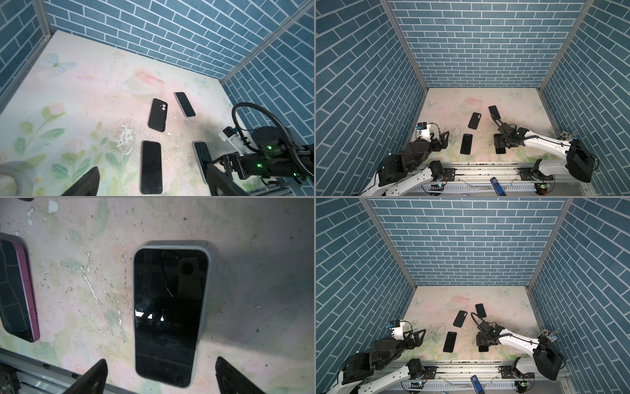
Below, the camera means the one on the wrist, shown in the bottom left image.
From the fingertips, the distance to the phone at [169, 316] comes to 4 cm.
